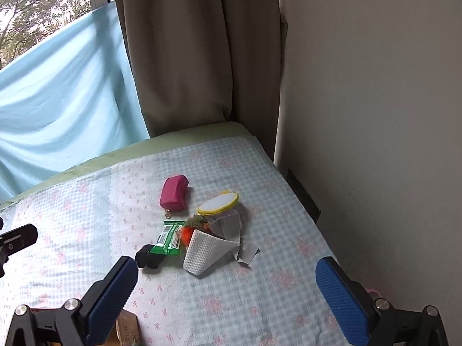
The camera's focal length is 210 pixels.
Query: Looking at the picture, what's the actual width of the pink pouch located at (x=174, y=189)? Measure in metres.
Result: 0.071
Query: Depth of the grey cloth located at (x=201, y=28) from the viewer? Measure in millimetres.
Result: 520
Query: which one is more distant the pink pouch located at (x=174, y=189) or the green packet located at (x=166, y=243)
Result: pink pouch
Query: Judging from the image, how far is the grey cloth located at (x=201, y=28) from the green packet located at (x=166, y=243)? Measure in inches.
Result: 26.3
